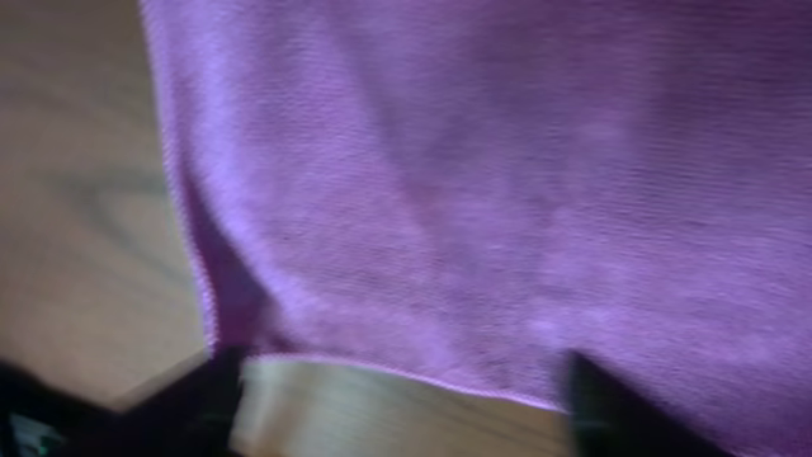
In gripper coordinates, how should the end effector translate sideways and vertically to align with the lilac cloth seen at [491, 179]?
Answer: The in-plane displacement from the gripper axis to the lilac cloth seen at [491, 179] amounts to 0.030 metres right and 0.028 metres up.
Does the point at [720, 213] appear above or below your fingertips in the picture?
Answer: The point at [720, 213] appears above the fingertips in the picture.
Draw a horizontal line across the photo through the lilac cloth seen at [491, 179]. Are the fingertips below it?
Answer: Yes.
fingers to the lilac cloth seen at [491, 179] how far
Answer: The fingertips are 0.074 metres from the lilac cloth seen at [491, 179].
